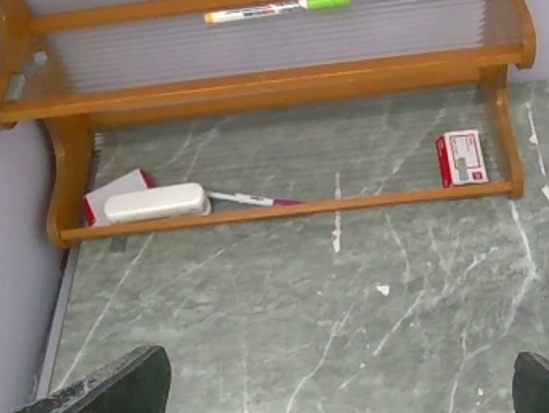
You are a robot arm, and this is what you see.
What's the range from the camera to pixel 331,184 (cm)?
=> Approximately 69.5 cm
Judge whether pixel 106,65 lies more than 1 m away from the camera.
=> No
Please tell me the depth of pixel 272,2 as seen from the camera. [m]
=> Approximately 0.641 m
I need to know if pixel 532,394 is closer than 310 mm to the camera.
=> Yes
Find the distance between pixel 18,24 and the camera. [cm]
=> Approximately 66.3 cm
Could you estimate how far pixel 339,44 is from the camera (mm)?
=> Approximately 690 mm
